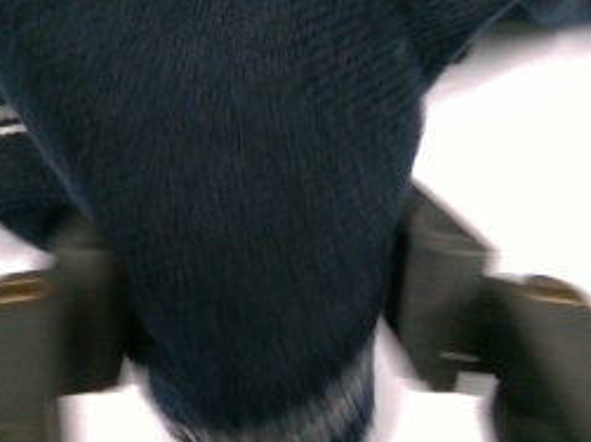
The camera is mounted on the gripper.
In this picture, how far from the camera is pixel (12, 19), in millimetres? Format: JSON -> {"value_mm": 71}
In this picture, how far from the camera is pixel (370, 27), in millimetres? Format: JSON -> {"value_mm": 82}
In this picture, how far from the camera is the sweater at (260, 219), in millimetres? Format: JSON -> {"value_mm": 80}
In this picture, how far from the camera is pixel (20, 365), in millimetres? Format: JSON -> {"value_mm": 56}
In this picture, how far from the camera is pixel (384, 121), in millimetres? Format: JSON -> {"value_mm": 83}
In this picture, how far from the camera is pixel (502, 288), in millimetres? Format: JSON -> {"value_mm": 79}
